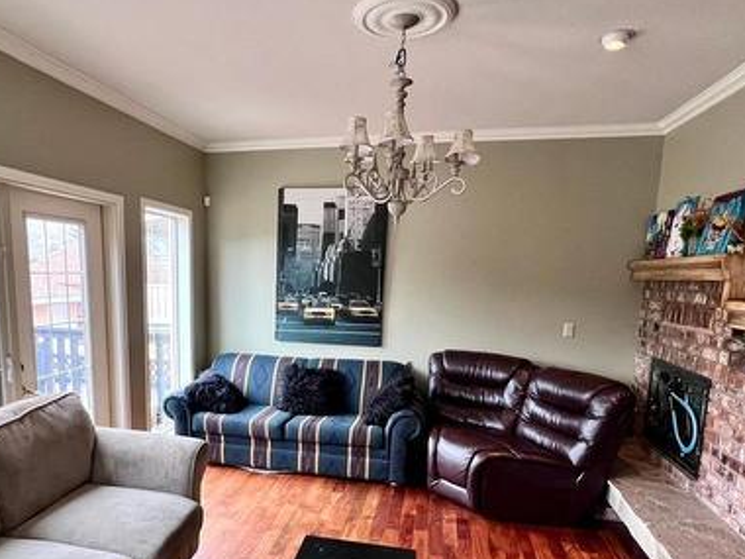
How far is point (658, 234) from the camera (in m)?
3.58
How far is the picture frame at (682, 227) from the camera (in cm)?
319.5
